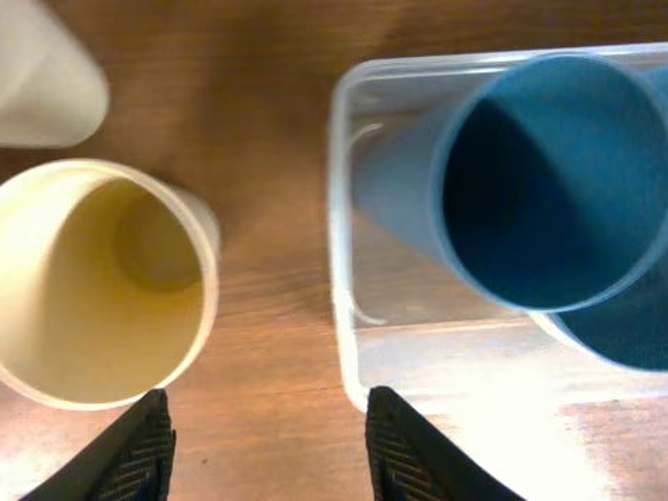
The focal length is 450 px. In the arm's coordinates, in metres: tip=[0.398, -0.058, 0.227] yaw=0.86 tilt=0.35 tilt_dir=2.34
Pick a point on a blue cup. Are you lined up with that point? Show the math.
Blue cup: pixel (525, 185)
Going straight down, the gripper lands at: (262, 262)
Gap right in the image ~ 0.138 m
Gap up in the image ~ 0.054 m
Image right, in the arm's axes = (cos(yaw), sin(yaw)) = (cos(0.86), sin(0.86)) = (0.652, 0.758)
Image up, in the arm's axes = (-sin(yaw), cos(yaw)) = (-0.758, 0.652)
Move = gap right * image right + gap up * image up = 0.138 * (0.652, 0.758) + 0.054 * (-0.758, 0.652) = (0.049, 0.140) m
New position = tip + move = (0.398, -0.058) + (0.049, 0.140) = (0.447, 0.082) m
Distance to move = sqrt(0.049**2 + 0.140**2) = 0.148 m
Lined up (within 0.02 m)? 0.148 >= 0.02, so no
